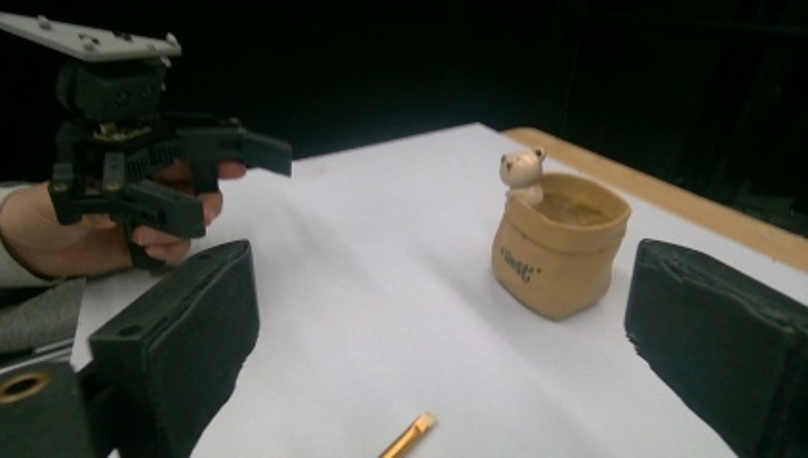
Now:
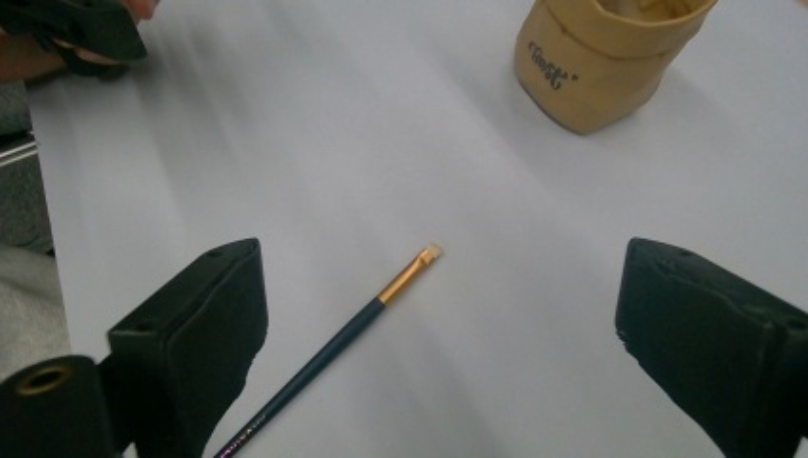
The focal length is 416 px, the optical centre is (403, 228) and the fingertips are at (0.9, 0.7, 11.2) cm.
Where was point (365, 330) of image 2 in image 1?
out of view
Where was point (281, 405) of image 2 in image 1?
out of view
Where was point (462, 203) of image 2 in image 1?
[454, 376]
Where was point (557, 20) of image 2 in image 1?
[518, 229]
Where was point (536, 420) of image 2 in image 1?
out of view
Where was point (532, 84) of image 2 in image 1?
[508, 281]
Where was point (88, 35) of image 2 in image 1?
[169, 220]
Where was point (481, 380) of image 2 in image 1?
out of view
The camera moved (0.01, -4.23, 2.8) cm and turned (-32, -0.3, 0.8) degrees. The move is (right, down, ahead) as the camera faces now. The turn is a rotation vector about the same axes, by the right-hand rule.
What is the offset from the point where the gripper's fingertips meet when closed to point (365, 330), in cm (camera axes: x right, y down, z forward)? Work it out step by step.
In image 1: out of view, so can't triangulate
Depth by eye ≈ 20.0 cm
Right of the camera = (x - centre x) * depth / focal length = (365 - 403) * 20.0 / 416 = -1.8 cm
Down from the camera = (y - centre y) * depth / focal length = (330 - 228) * 20.0 / 416 = 4.9 cm
Offset = (right, down, depth) - fingertips = (-1.8, 4.9, 20.0) - (0.9, 0.7, 11.2) = (-2.7, 4.2, 8.8) cm
Between the fingers? no
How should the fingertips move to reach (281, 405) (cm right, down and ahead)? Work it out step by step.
In image 1: out of view, so can't triangulate
Depth by eye ≈ 18.4 cm
Right of the camera = (x - centre x) * depth / focal length = (281 - 403) * 18.4 / 416 = -5.4 cm
Down from the camera = (y - centre y) * depth / focal length = (405 - 228) * 18.4 / 416 = 7.8 cm
Offset = (right, down, depth) - fingertips = (-5.4, 7.8, 18.4) - (0.9, 0.7, 11.2) = (-6.3, 7.1, 7.2) cm
Between the fingers? no
